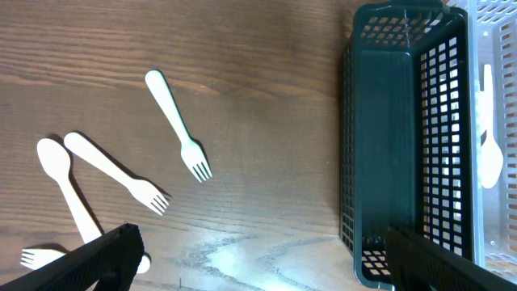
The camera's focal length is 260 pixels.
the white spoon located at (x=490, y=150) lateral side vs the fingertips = Right.
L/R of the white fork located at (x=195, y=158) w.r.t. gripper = Left.
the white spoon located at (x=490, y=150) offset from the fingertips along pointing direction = 244 mm.
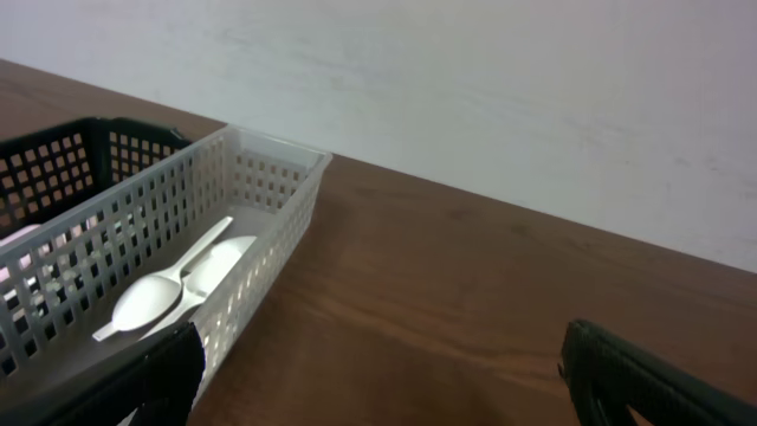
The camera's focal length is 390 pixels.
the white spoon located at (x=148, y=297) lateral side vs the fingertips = Left.
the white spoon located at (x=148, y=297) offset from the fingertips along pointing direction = 160 mm.
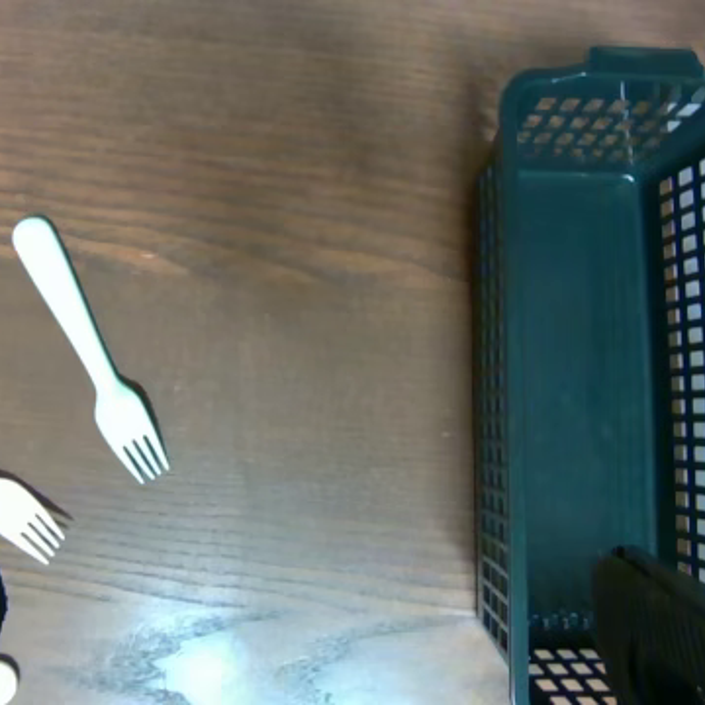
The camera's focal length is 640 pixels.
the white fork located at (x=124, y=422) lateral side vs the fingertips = Left.
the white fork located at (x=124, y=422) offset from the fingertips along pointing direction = 221 mm.
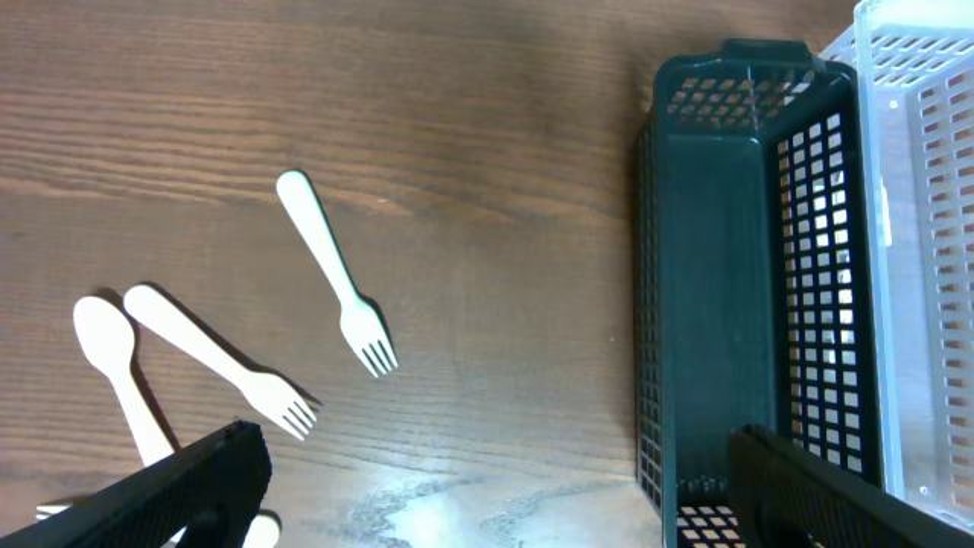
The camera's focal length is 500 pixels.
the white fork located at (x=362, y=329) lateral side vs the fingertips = Left.
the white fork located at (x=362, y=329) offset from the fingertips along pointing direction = 221 mm.
